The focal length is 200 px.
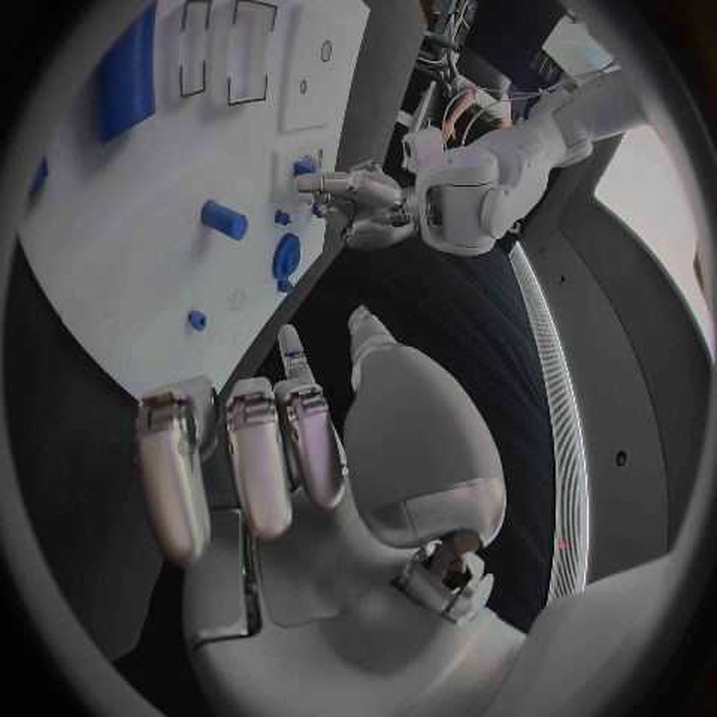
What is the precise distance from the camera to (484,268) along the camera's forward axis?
1.75 metres

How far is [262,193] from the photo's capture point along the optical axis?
176 mm

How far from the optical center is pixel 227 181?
12.3 cm

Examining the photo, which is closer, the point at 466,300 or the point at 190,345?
the point at 190,345

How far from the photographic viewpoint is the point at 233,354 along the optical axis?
10.04 inches

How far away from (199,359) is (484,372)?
4.294 ft

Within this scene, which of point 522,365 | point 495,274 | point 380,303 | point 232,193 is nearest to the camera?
point 232,193

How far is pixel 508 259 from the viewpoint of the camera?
2325mm

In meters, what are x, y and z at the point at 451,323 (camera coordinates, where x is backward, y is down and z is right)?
(-1.133, -0.173, 0.603)

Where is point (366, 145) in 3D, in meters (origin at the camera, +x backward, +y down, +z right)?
(-0.375, -0.408, 0.032)

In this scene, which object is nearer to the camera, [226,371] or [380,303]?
[226,371]

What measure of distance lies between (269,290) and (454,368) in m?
0.99

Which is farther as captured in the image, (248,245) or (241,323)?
(241,323)

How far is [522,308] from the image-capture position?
1.73 m

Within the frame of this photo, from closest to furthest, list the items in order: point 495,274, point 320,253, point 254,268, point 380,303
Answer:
point 254,268
point 320,253
point 380,303
point 495,274

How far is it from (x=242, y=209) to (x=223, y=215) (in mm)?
64

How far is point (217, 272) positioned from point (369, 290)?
0.90 metres

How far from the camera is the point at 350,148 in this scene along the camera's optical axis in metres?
0.32

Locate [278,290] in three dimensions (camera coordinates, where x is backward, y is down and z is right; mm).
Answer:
(-314, -91, -125)

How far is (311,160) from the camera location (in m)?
0.21

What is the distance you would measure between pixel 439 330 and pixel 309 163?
103.2 cm

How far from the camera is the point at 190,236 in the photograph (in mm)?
111

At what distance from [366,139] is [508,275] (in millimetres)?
2587
